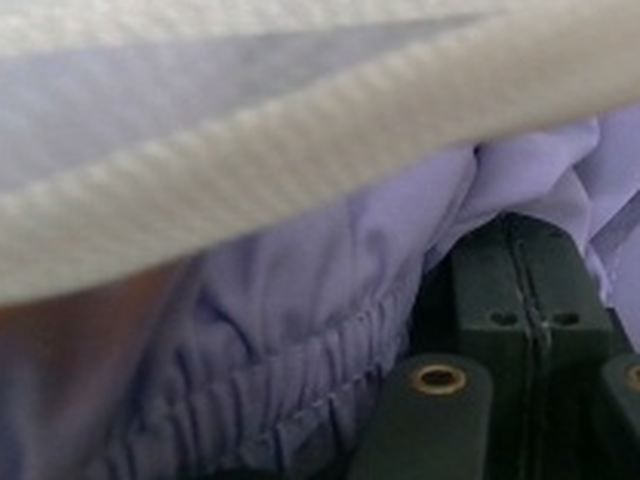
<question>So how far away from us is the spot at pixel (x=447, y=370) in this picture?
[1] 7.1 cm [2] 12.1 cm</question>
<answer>1</answer>
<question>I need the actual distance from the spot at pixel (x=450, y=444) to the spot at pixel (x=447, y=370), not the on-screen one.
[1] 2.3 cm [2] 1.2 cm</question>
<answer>2</answer>
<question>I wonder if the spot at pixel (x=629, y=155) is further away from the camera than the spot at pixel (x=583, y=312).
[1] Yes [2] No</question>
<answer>1</answer>
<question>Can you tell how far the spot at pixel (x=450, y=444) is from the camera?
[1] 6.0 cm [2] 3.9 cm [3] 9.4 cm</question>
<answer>1</answer>
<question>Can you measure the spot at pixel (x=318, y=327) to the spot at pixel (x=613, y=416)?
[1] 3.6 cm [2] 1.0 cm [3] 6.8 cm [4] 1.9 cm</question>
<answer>1</answer>
